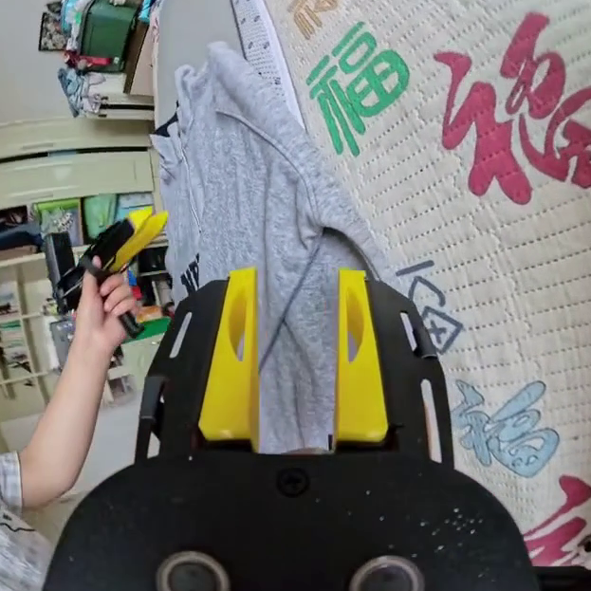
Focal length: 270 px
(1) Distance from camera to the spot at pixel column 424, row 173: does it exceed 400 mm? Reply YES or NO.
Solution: NO
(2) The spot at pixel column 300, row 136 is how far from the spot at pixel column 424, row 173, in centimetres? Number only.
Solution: 16.4
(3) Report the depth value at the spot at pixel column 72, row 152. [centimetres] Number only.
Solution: 216.1
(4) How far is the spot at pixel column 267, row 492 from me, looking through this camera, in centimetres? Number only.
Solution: 4.6
